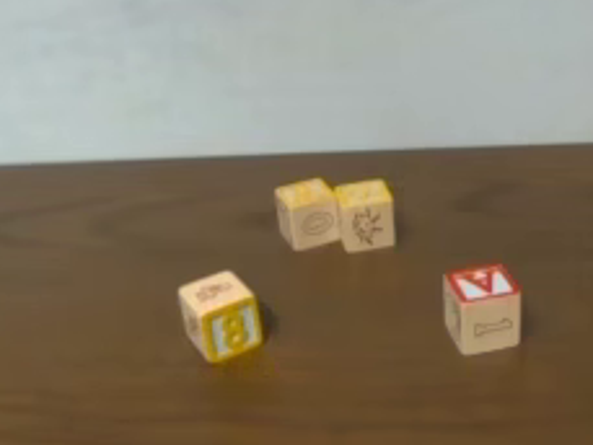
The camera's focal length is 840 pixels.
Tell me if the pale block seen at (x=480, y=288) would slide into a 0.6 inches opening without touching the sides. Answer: no
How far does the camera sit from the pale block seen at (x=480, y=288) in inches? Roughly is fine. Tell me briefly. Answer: Around 15 inches.
